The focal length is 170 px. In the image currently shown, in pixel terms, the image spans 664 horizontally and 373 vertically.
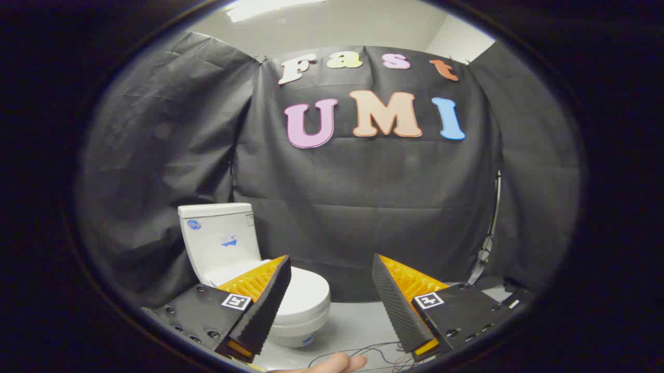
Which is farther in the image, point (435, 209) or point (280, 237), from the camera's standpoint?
point (280, 237)

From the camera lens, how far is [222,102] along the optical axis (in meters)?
0.73

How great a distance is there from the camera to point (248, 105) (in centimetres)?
87.9

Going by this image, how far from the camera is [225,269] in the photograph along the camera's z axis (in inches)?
20.90

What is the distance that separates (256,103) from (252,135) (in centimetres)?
27.6

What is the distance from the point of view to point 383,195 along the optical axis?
2.455ft

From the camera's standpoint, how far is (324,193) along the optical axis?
2.645ft

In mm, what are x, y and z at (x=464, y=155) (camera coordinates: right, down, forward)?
(635, -215, 650)

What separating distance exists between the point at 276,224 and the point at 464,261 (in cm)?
110.1

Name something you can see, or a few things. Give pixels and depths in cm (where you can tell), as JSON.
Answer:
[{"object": "tank", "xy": [218, 235], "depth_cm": 54.5}, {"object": "toilet lid", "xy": [306, 289]}, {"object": "pale floor", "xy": [358, 324]}]

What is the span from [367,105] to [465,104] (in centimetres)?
59.1

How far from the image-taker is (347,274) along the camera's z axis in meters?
0.80

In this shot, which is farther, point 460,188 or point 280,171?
point 280,171

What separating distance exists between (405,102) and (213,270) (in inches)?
48.52

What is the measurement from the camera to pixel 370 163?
757 mm

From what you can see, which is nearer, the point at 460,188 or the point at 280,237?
the point at 460,188

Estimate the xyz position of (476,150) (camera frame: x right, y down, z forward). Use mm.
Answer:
(728, -255, 630)

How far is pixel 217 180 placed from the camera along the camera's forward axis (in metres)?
0.80
